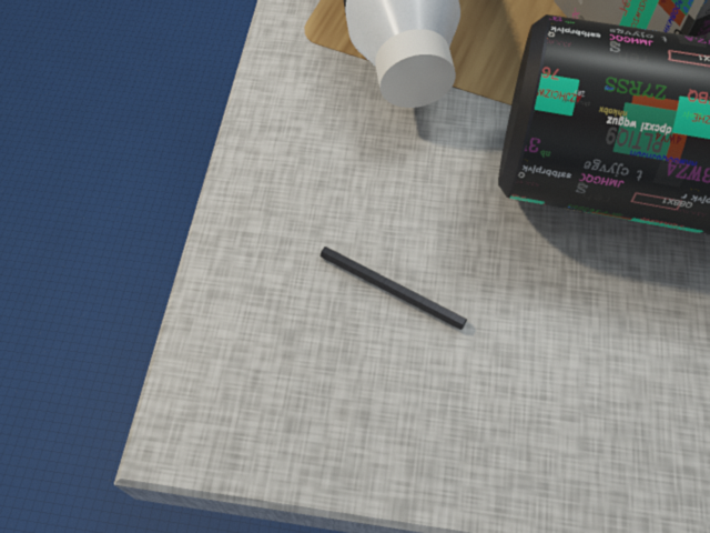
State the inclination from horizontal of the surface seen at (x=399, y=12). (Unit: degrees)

30 deg

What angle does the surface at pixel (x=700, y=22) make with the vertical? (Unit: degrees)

0 deg

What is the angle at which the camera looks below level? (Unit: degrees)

62 deg

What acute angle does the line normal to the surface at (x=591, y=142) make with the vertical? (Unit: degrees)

52 deg

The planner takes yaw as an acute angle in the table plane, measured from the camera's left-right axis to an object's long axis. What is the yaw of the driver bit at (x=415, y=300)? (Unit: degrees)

31 deg

